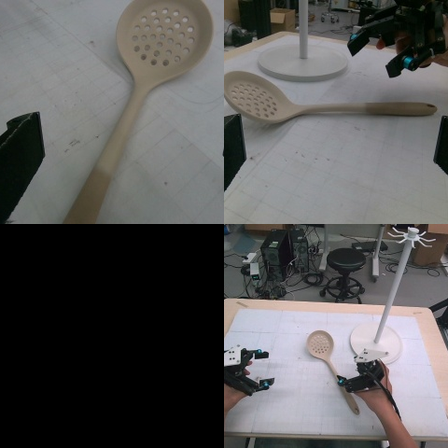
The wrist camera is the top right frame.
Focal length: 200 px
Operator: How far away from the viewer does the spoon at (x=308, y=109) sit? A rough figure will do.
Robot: About 31 cm.
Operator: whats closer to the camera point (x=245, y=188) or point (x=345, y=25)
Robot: Point (x=245, y=188).
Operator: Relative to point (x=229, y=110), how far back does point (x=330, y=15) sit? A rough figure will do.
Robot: About 358 cm.
